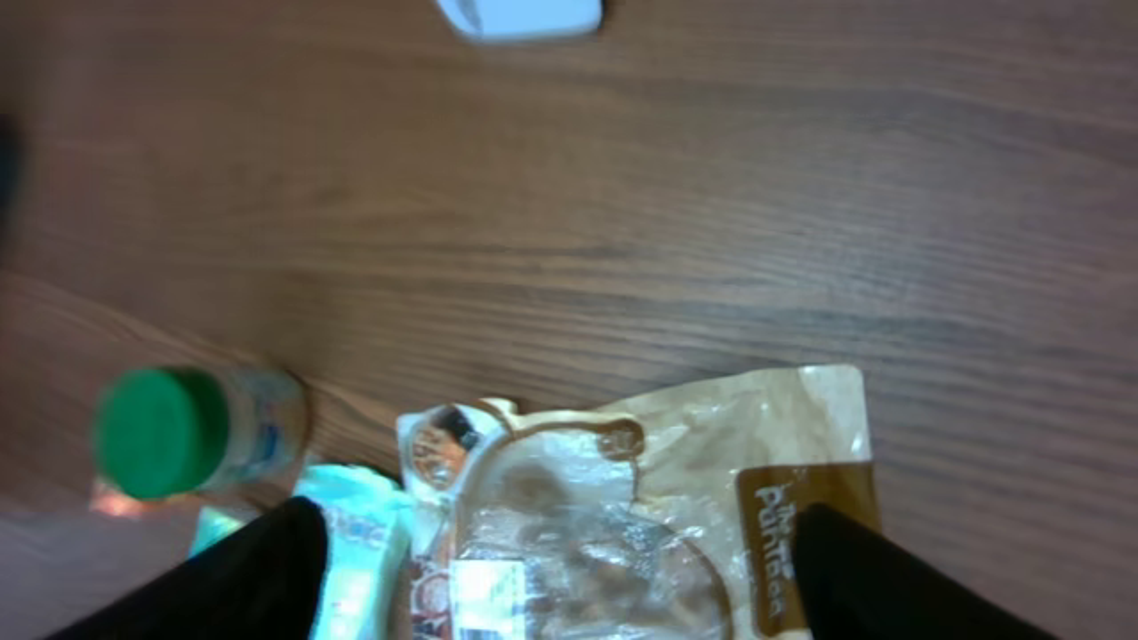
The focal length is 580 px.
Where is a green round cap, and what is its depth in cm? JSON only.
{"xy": [164, 409], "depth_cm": 27.8}
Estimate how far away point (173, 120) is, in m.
0.412
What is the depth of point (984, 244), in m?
0.249
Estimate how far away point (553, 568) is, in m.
0.269
